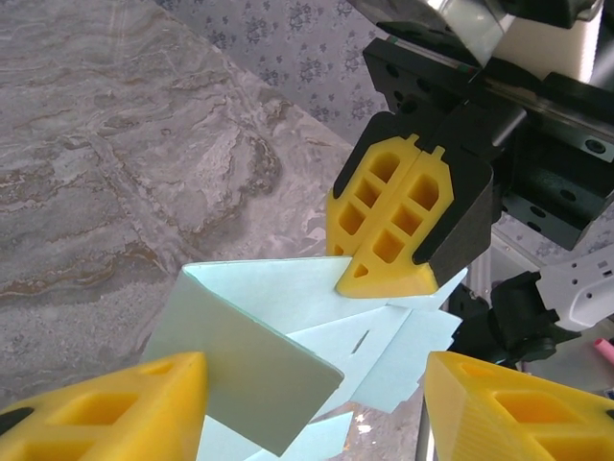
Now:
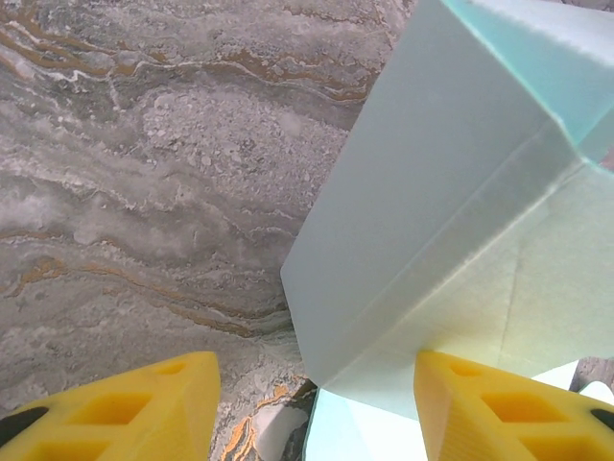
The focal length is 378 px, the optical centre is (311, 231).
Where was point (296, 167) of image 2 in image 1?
[55, 339]
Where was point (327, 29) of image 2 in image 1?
[80, 240]
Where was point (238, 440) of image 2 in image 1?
out of view
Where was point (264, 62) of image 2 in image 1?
[29, 283]
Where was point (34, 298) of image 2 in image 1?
out of view
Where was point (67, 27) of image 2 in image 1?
out of view
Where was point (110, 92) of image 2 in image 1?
out of view
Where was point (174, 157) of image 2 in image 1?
out of view
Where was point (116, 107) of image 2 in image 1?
out of view
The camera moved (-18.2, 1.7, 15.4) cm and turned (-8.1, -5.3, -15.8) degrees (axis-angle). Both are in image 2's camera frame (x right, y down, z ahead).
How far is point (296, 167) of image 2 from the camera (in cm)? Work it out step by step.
Match in image 1: (55, 339)
Lens distortion: small
Without the rotation = (55, 339) rotated by (8.1, 5.3, 15.8) degrees = (96, 216)
Parallax in x = 96 − 296 = -200 px
Pixels from centre = 96 − 311 = -215 px
Depth = (focal length × move right − pixels from centre × move ahead) ÷ parallax = (378 × (-18.2) − (-215) × 15.4) ÷ (-200) = (-6879.6 − (-3311)) ÷ (-200) = -3568.6 ÷ (-200) = 17.8 cm
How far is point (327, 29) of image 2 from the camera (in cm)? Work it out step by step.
Match in image 1: (80, 240)
Lens distortion: small
Without the rotation = (80, 240) rotated by (8.1, 5.3, 15.8) degrees = (135, 131)
Parallax in x = 135 − 327 = -192 px
Pixels from centre = 135 − 311 = -176 px
Depth = (focal length × move right − pixels from centre × move ahead) ÷ parallax = (378 × (-18.2) − (-176) × 15.4) ÷ (-192) = (-6879.6 − (-2710.4)) ÷ (-192) = -4169.2 ÷ (-192) = 21.7 cm
